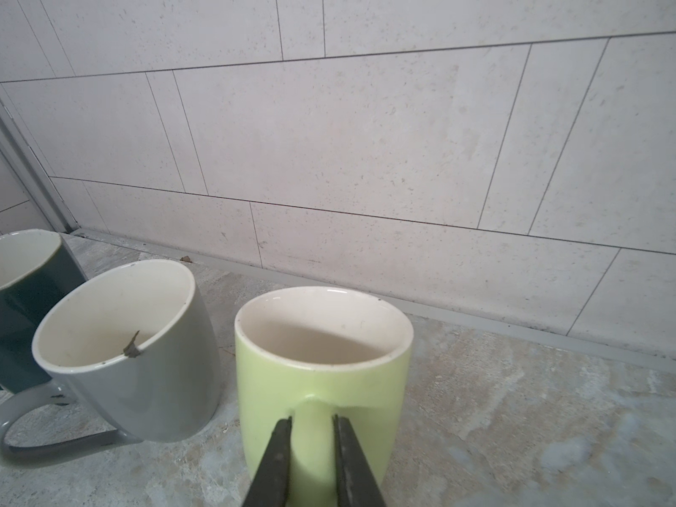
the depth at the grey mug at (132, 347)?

123 millimetres

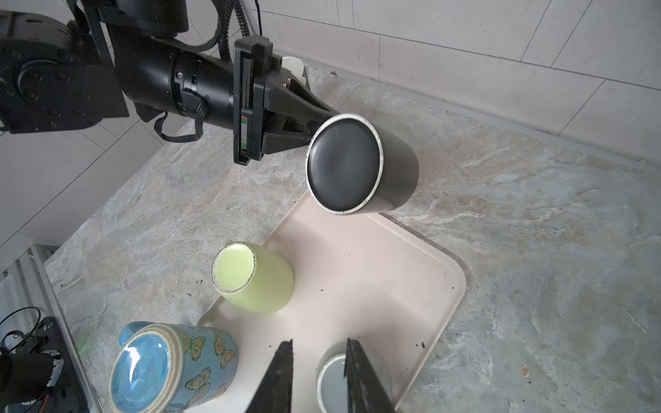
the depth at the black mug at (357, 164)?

192 millimetres

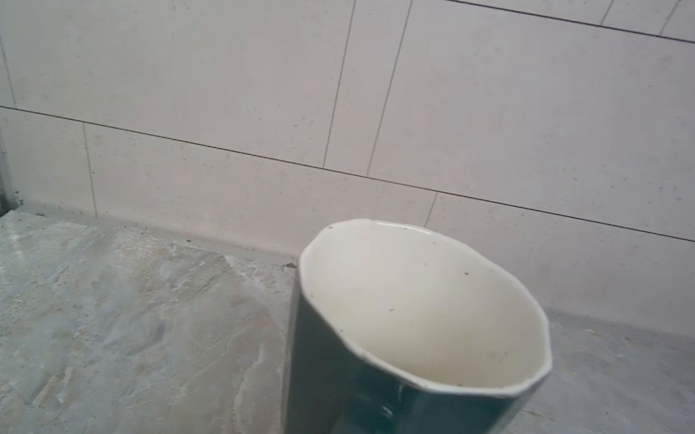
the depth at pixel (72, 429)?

164 millimetres

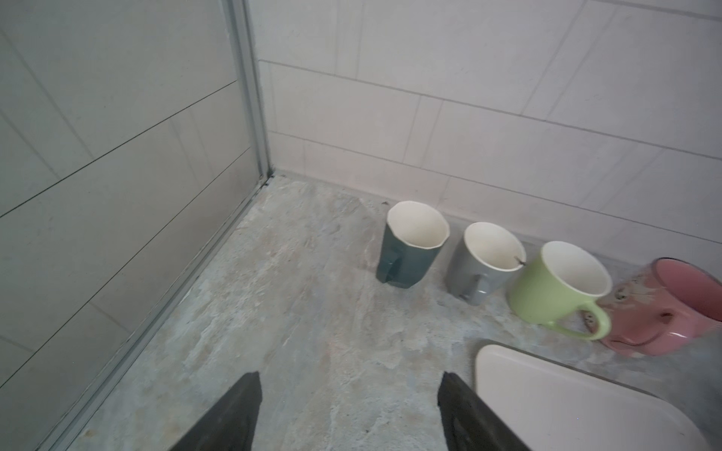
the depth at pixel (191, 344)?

326 millimetres

